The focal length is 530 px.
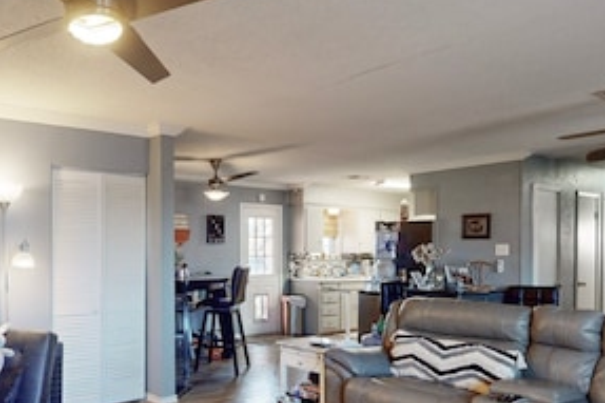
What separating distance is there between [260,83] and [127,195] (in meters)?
1.67

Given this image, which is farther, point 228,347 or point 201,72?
point 228,347

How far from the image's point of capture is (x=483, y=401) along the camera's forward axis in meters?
3.11

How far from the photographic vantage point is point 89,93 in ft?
11.7

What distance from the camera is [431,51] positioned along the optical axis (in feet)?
10.8

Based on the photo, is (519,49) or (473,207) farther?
(473,207)

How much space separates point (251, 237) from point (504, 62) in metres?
5.45

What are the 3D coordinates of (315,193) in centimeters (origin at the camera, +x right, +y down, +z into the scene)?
(9, -10, 916)

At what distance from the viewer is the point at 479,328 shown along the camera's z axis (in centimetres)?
375

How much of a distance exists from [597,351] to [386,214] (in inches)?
285

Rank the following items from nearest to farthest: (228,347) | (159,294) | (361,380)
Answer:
(361,380) → (159,294) → (228,347)

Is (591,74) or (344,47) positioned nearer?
(344,47)

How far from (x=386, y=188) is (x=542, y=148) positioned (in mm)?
3683

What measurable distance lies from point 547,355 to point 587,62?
173 cm

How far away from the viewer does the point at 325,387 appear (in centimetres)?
381

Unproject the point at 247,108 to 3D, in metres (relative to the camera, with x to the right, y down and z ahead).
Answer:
(-0.47, -0.69, 4.18)

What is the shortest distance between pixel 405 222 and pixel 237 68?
200 inches

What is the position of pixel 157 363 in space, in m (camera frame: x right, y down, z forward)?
(-1.30, 1.44, 4.43)

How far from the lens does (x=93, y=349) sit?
4.13m

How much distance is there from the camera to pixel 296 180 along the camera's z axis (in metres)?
8.41

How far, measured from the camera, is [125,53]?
6.86 ft

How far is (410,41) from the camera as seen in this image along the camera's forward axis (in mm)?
3096

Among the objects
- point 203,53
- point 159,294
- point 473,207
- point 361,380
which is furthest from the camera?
point 473,207
